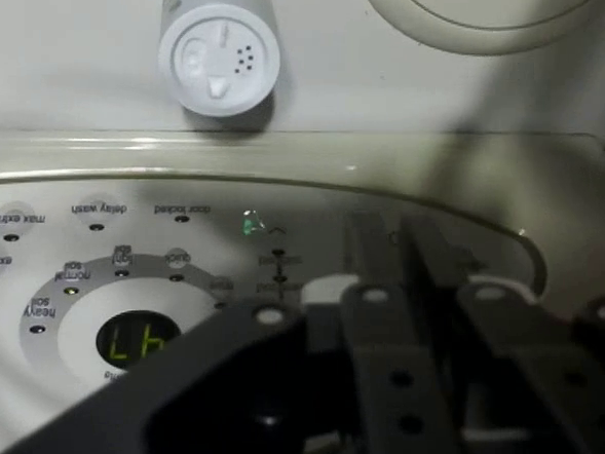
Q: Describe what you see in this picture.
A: A dark gripper reaches over the upside-down control panel of a pale washing appliance, with a white shaker-like container lying near the top.
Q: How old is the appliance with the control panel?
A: The photo can't show how old the appliance is.
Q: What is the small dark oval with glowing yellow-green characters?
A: It is a digital display on the appliance's control panel.
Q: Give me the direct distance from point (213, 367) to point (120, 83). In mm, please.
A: 256
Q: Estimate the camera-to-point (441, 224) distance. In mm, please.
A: 352
